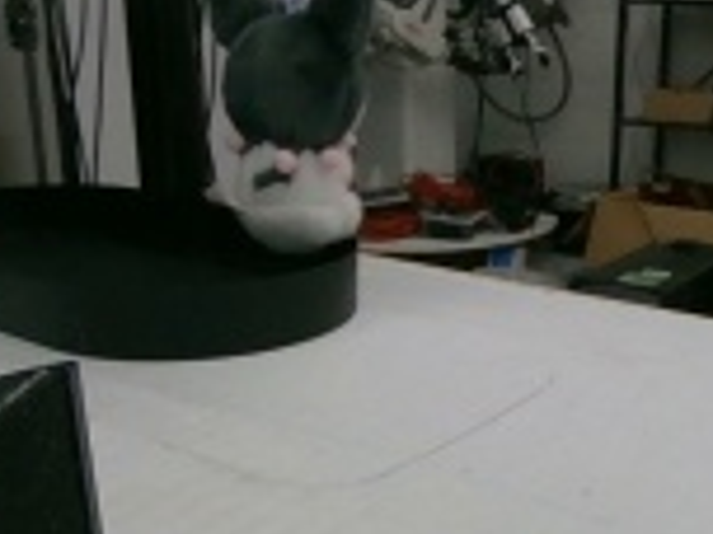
- Could you estimate how far the spot at pixel column 16, row 199 is from the camera? Reply in plain English.
- Along the camera's viewing axis, the spot at pixel column 16, row 199 is 65.8 centimetres out.
- Tell me whether the spot at pixel column 574, row 395 is closer to the camera than the spot at pixel column 433, row 156.
- Yes.
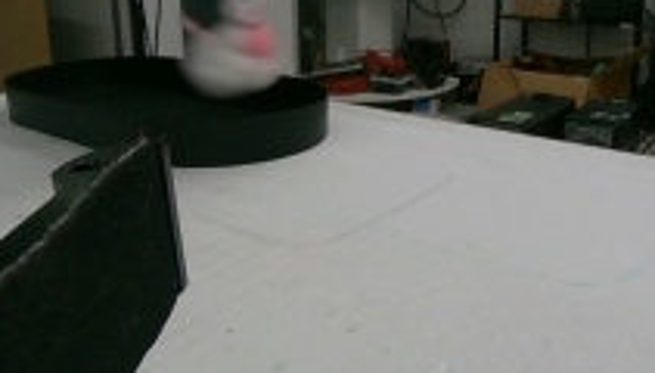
- Could you estimate how far the spot at pixel column 516, row 91 is from the camera? Reply in plain English.
- Along the camera's viewing axis, the spot at pixel column 516, row 91 is 268.1 centimetres out.
- Tell me whether the spot at pixel column 588, row 38 is closer to the camera than the spot at pixel column 346, row 303.
- No.
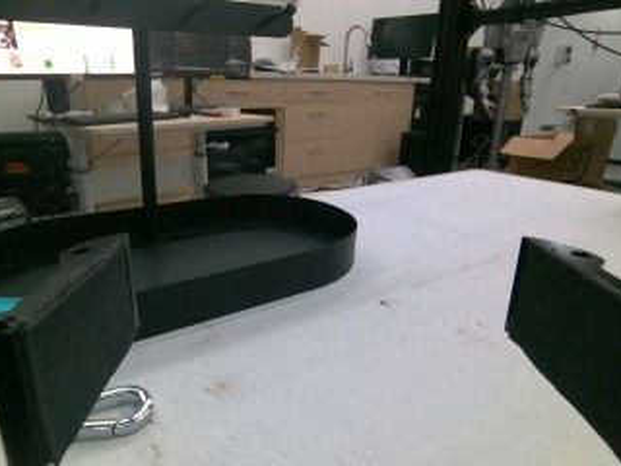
- Could you estimate how far the spot at pixel column 389, row 98 is from the camera? Reply in plain English.
- Along the camera's viewing axis, the spot at pixel column 389, row 98 is 343.7 centimetres out.
- Tell me whether the spot at pixel column 588, row 66 is closer to the camera than the spot at pixel column 449, row 432.
- No.
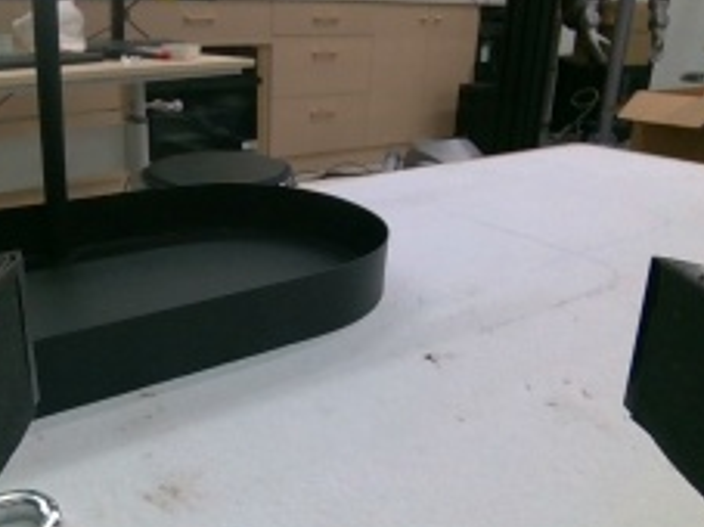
- Could you estimate how far the spot at pixel column 103, row 162 is from the camera? Reply in plain English.
- Along the camera's viewing axis, the spot at pixel column 103, row 162 is 198.0 centimetres out.
- Tell me whether the spot at pixel column 271, row 286 is closer to the camera than the spot at pixel column 156, row 178.
- Yes.
